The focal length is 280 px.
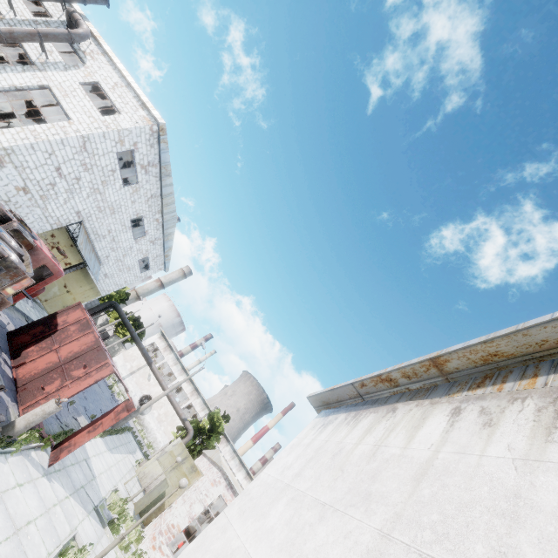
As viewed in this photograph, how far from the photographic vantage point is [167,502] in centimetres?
1736

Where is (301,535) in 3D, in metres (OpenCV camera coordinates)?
(0.36, 4.16, 4.52)

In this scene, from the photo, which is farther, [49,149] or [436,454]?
[49,149]

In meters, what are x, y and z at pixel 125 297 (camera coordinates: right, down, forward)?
(-34.24, 4.20, 62.44)

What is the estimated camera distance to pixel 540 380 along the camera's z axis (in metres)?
4.06

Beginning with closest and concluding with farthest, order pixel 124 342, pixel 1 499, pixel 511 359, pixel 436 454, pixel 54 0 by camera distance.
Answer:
pixel 436 454 < pixel 511 359 < pixel 1 499 < pixel 54 0 < pixel 124 342

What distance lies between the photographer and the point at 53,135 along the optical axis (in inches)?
550

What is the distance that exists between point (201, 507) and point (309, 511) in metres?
13.7

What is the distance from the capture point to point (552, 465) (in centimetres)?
289

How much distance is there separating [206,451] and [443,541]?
26.5 m

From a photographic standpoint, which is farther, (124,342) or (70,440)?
(124,342)

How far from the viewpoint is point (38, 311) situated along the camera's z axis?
21.8m

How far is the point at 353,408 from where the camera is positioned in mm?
7895

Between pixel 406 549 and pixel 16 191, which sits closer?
pixel 406 549

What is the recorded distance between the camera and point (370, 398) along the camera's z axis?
7594mm

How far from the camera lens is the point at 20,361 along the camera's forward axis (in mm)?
11703

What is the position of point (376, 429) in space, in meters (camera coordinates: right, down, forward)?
(2.08, 3.22, 5.98)

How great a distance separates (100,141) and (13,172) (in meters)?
4.37

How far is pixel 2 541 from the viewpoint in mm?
6184

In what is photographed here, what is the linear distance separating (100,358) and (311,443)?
942 cm

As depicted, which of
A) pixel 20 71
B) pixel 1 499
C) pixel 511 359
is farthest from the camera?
pixel 20 71

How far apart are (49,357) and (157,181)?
44.4 feet

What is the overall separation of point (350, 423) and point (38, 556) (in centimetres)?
852
